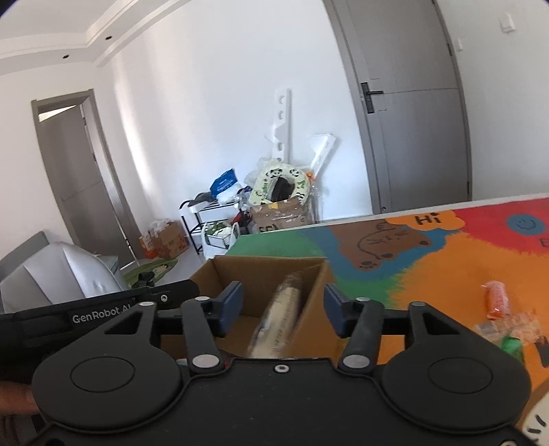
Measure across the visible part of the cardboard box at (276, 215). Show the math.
Actual size ~ 39.2 cm
Edges: (254, 221), (308, 209)
Size in pixels = sqrt((308 - 254)**2 + (221 - 209)**2) = 55 px
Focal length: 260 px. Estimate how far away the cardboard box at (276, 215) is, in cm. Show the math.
Depth = focal length * actual size / size in pixels = 260 * 39.2 / 55 = 185.3 cm
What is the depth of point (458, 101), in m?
1.355
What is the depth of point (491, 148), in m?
1.134
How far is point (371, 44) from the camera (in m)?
1.365
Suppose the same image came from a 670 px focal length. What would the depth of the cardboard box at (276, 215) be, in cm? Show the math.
Depth = focal length * actual size / size in pixels = 670 * 39.2 / 55 = 477.5 cm
